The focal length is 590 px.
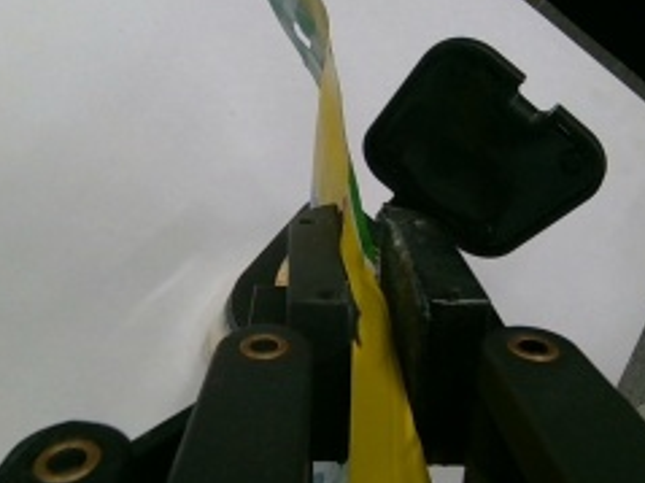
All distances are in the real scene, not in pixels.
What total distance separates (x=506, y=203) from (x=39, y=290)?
0.209 m

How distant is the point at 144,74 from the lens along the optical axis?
1.080 ft

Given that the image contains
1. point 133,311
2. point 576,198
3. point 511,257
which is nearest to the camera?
point 576,198

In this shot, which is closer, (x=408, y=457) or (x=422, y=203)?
(x=408, y=457)

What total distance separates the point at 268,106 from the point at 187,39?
2.48 inches

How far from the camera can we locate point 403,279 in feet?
0.302

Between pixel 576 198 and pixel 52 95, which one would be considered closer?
pixel 576 198

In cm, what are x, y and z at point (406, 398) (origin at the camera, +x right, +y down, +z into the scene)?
(1.2, 2.3, 8.6)

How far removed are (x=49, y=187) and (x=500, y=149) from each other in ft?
0.705

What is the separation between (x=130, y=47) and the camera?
0.333 m

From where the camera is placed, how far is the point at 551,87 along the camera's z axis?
0.430m

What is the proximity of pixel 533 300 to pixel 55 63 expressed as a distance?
305 mm

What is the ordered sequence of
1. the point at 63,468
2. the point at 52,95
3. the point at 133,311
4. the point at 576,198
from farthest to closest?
the point at 52,95
the point at 133,311
the point at 576,198
the point at 63,468

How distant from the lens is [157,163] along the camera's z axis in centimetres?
31.2

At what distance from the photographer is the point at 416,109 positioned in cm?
21.1

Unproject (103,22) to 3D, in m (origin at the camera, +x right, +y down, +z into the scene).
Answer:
(-0.126, -0.126, 0.333)

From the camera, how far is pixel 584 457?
56 mm

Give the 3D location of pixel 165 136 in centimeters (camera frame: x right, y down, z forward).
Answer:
(-8.6, -5.8, 31.9)

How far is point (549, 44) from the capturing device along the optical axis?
1.463 ft

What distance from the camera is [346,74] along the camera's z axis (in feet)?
1.229

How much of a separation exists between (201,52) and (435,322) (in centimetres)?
30.6

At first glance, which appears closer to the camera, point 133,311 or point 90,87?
point 133,311

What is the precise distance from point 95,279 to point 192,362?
0.062 metres
